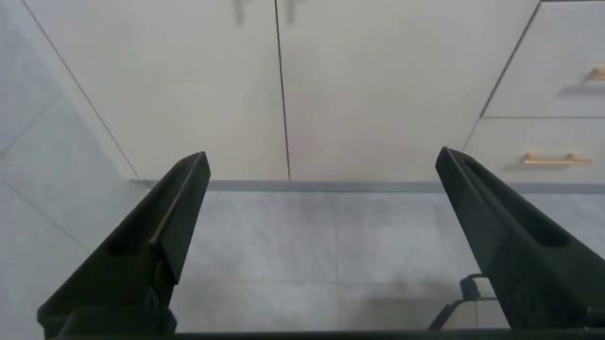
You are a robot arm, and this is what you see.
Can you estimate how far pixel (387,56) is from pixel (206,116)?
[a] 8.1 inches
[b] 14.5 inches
[b]
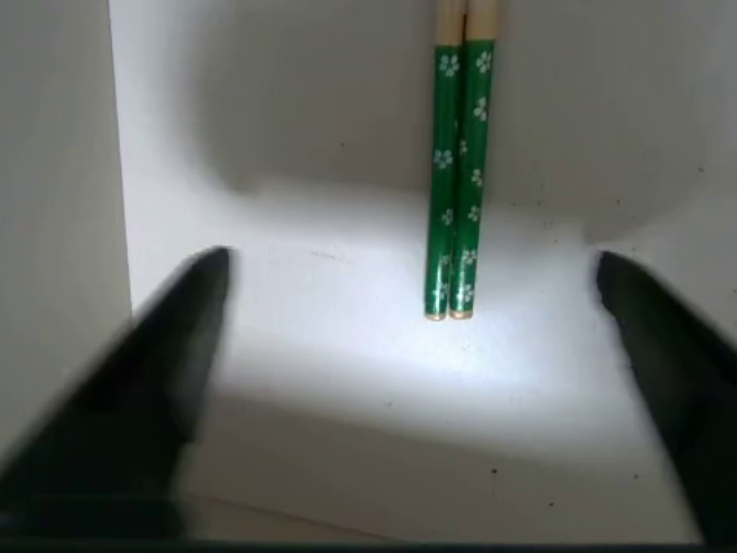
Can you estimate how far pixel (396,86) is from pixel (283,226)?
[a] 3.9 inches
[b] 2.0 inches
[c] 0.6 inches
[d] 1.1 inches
[b]
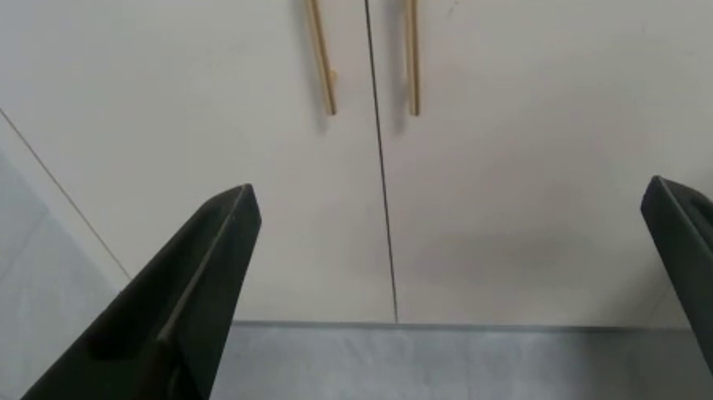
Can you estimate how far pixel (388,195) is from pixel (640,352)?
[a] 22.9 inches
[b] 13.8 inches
[a]
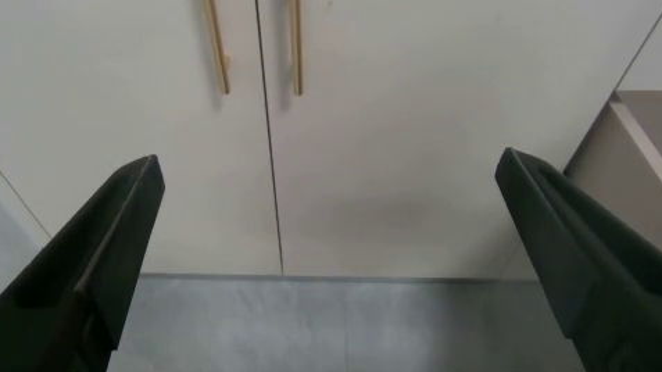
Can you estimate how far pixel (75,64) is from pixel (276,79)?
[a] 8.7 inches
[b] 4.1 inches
[a]
